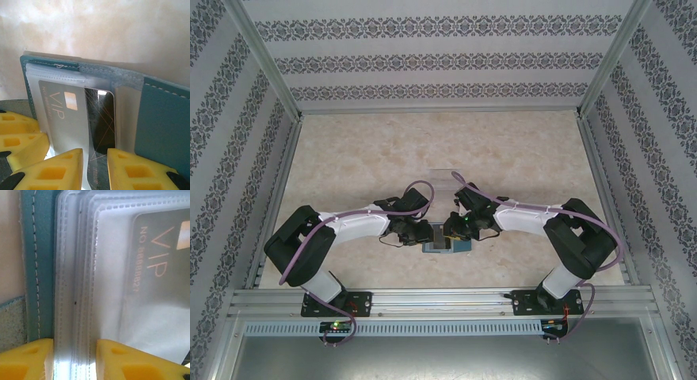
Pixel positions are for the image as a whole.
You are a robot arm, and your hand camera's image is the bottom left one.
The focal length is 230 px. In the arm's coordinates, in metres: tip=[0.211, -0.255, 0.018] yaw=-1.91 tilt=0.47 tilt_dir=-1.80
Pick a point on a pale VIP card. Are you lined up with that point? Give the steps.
Pale VIP card: pixel (166, 280)
Going straight down, the gripper lands at: (75, 349)
Error right in the picture ≈ 0.040 m
Error up in the picture ≈ 0.025 m
Picture right, in the arm's axes = (cos(yaw), sin(yaw)) = (cos(-1.91), sin(-1.91)) = (-0.333, -0.943)
Picture up, in the arm's axes = (-sin(yaw), cos(yaw)) = (0.943, -0.333)
Move = error right * picture right + error up * picture up = 0.040 * (-0.333, -0.943) + 0.025 * (0.943, -0.333) = (0.010, -0.046) m
Target = tip + move = (0.211, -0.255) + (0.010, -0.046) = (0.221, -0.301) m
Distance to move = sqrt(0.010^2 + (-0.046)^2) = 0.047 m
Lined up (within 0.02 m)? 0.047 >= 0.02, so no
